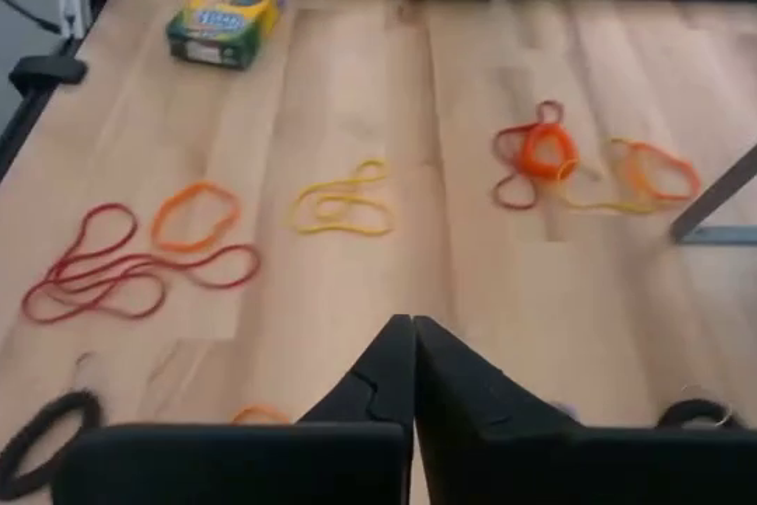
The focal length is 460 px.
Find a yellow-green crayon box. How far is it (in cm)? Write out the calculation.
Pixel: (217, 30)
Opposite edges: (167, 34), (268, 34)
Size in the image = 268 - 167 = 101 px
True size: about 9.0 cm
Depth = focal length * true size / size in the image = 460 * 9.0 / 101 = 41.0 cm
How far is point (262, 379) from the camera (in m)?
0.266
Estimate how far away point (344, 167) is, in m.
0.356
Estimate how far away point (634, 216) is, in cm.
34.0
